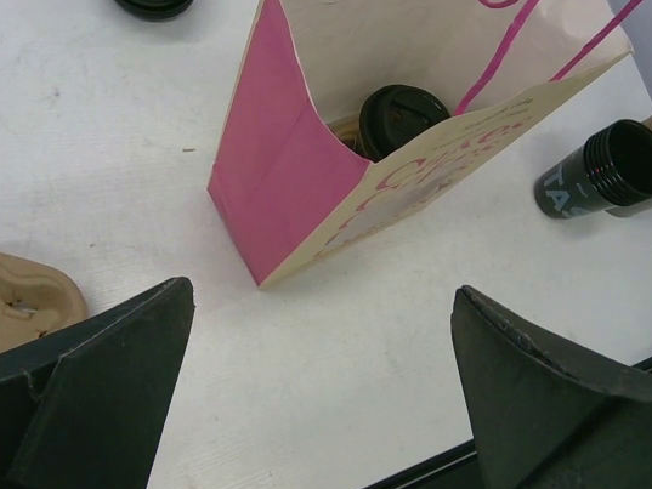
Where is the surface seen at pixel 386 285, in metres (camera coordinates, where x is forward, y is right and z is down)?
(0.490, 0.062, 0.042)

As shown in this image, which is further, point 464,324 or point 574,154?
point 574,154

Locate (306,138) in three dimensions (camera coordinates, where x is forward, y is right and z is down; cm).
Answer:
(23.1, -0.9, -5.1)

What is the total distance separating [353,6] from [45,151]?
0.293 metres

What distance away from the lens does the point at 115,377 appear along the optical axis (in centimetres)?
10.1

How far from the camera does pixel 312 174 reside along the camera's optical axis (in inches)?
9.66

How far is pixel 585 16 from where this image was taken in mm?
298

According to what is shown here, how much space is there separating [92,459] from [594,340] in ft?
1.969

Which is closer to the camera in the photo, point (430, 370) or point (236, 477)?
point (236, 477)

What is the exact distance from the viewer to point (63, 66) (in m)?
0.437

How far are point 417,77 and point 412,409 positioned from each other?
0.316m

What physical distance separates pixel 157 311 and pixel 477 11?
1.125 ft

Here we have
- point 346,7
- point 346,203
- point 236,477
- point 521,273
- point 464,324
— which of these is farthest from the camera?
point 521,273

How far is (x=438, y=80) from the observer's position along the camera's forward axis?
425 mm

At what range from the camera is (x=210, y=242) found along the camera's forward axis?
1.451ft

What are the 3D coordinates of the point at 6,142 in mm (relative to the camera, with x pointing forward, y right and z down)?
(405, -271, -86)

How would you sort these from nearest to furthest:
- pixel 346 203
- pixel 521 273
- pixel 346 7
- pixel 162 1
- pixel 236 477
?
pixel 346 203, pixel 346 7, pixel 236 477, pixel 162 1, pixel 521 273

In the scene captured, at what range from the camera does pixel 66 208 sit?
0.408m

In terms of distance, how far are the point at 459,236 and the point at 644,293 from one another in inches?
11.22

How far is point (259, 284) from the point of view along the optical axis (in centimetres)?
43.6

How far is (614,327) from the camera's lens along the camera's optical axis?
0.578m

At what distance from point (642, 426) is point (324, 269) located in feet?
1.372

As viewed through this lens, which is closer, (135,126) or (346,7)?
(346,7)
